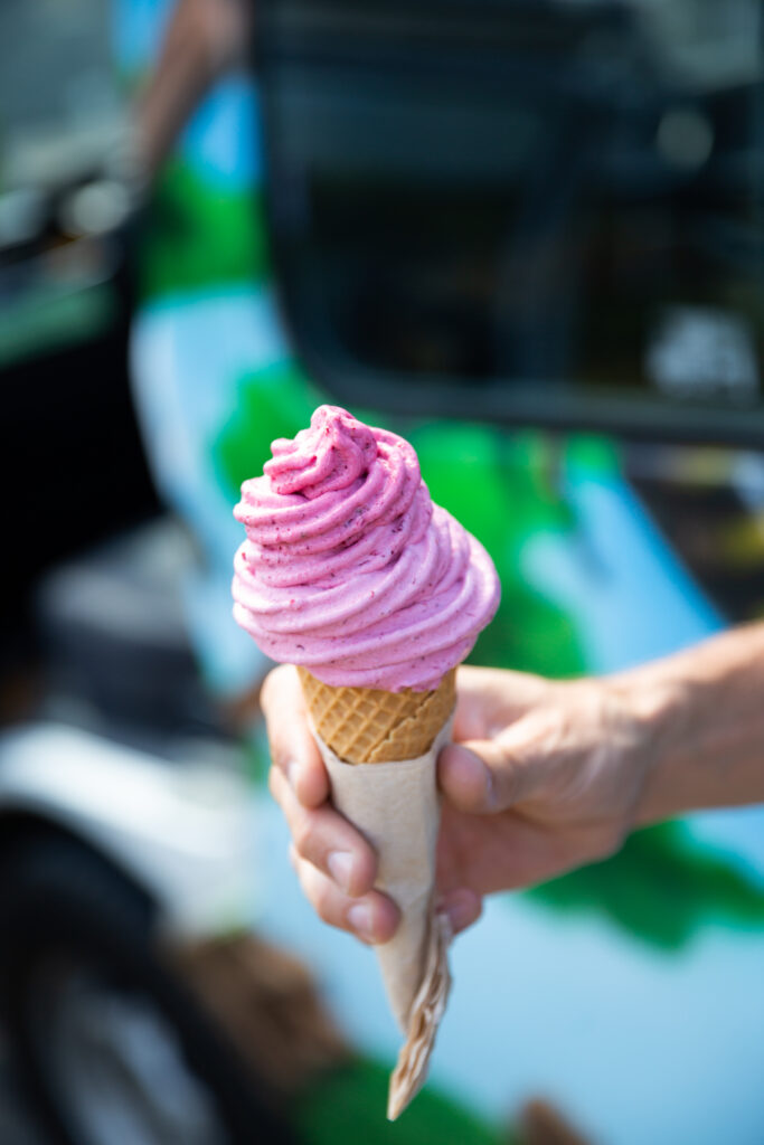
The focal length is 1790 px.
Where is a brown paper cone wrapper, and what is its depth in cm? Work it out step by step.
Pixel: (399, 855)
Edges: (379, 694), (411, 1099)
Size in the image = √((411 − 379)² + (1099 − 694)²) = 406 px
Actual size ≈ 14.2 cm
Depth = focal length × actual size / size in the image = 1790 × 14.2 / 406 = 62.6 cm
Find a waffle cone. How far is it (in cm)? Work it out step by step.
Pixel: (377, 719)
Edges: (311, 716), (445, 720)
Size in the image = √((445 − 311)² + (720 − 716)²) = 134 px
Actual size ≈ 4.7 cm
Depth = focal length × actual size / size in the image = 1790 × 4.7 / 134 = 62.8 cm
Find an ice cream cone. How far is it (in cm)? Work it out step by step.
Pixel: (376, 663)
Edges: (324, 406), (411, 1098)
Size in the image = √((411 − 324)² + (1098 − 406)²) = 697 px
Actual size ≈ 22.7 cm
Depth = focal length × actual size / size in the image = 1790 × 22.7 / 697 = 58.3 cm
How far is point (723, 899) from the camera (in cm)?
74.7
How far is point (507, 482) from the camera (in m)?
0.806
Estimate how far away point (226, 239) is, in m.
0.894
